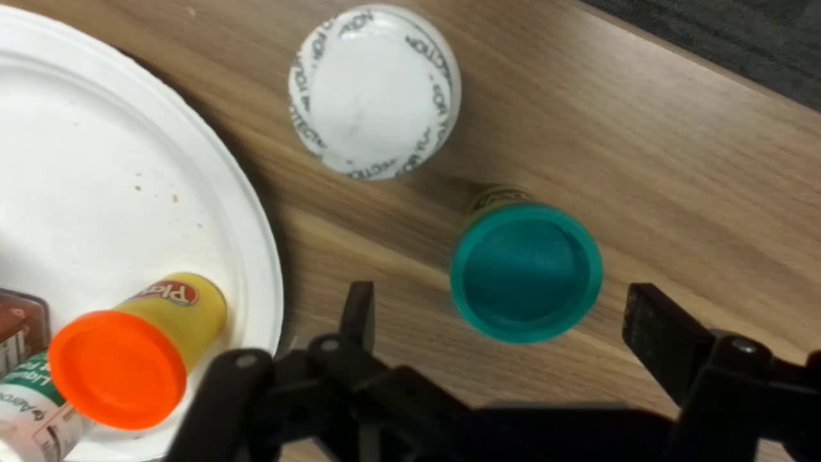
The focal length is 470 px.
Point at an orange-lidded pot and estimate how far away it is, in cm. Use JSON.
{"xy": [126, 351], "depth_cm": 18.0}
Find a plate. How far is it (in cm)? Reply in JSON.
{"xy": [129, 203], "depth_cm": 21.4}
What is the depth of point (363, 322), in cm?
12.8
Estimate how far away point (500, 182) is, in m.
0.204
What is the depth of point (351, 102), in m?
0.113
